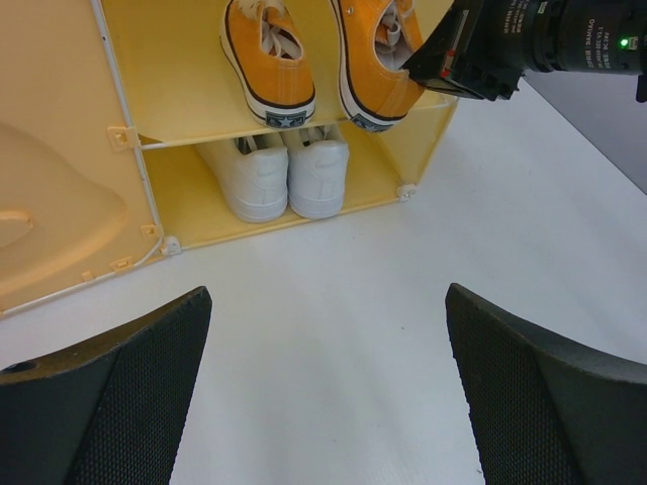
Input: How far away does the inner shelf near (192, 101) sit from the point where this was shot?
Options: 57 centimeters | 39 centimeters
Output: 39 centimeters
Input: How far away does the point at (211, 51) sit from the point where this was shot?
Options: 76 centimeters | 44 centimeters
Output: 44 centimeters
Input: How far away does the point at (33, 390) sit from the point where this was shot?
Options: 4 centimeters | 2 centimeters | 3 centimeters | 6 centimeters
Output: 6 centimeters
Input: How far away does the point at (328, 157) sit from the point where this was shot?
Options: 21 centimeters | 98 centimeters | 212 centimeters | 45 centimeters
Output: 45 centimeters
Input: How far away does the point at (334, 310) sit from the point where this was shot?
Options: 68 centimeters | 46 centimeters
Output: 46 centimeters
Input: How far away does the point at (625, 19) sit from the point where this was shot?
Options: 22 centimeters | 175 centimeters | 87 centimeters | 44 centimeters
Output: 22 centimeters
